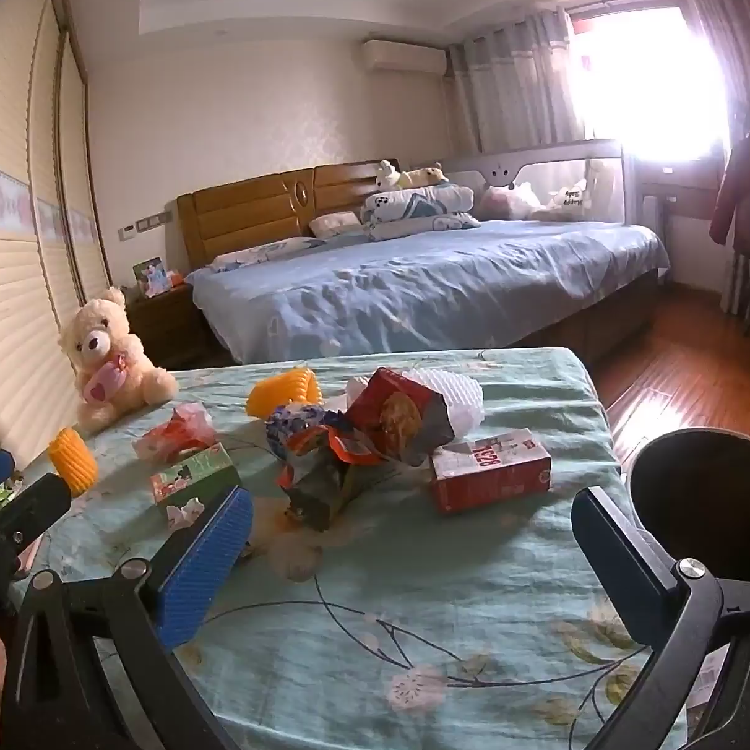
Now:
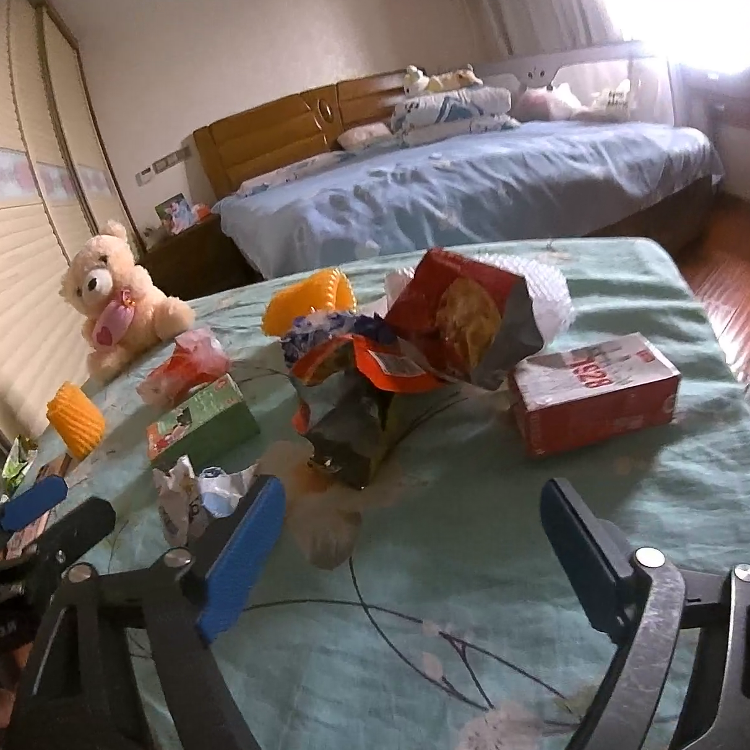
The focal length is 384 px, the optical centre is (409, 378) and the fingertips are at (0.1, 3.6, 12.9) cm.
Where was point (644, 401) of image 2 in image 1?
[523, 475]
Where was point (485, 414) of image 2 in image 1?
[413, 484]
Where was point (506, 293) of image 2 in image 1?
[425, 404]
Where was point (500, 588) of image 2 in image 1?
[416, 592]
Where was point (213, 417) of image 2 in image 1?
[209, 475]
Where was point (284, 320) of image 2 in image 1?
[267, 406]
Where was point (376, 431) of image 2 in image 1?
[336, 489]
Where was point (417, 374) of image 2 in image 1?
[366, 453]
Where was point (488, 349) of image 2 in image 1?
[412, 439]
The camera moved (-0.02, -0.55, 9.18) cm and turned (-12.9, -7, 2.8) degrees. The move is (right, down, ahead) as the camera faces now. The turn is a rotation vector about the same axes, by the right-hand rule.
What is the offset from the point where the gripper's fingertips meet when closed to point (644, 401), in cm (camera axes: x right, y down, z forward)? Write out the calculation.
In image 1: (523, 475)
Lens distortion: too large to triangulate
Depth by eye: about 16.1 cm
Right of the camera: about 11.4 cm
Down from the camera: about 1.1 cm
Offset = (right, down, depth) - fingertips = (11.4, 1.1, 16.1) - (0.1, 3.6, 12.9) = (11.3, -2.5, 3.2) cm
Is that point where the fingertips would close? no
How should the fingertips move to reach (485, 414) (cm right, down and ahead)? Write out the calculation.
In image 1: (413, 484)
Lens distortion: small
With the camera's turn undone = (413, 484) rotated by (12.9, 7, -2.8) degrees = (462, 394)
Disparity in x = 462 - 485 = -23 px
Pixels from centre = 462 - 409 = 53 px
Depth = (focal length * move right - pixels from centre * move ahead) / disparity = (384 * (-0.02) - 53 * 9.18) / (-23) = (-7.68 - 486.54) / (-23) = -494.22 / (-23) = 21.5 cm
Right of the camera = (x - centre x) * depth / focal length = (485 - 409) * 21.5 / 384 = 4.3 cm
Down from the camera = (y - centre y) * depth / focal length = (414 - 378) * 21.5 / 384 = 2.0 cm
Offset = (right, down, depth) - fingertips = (4.3, 2.0, 21.5) - (0.1, 3.6, 12.9) = (4.2, -1.6, 8.6) cm
Is that point where the fingertips would close? no
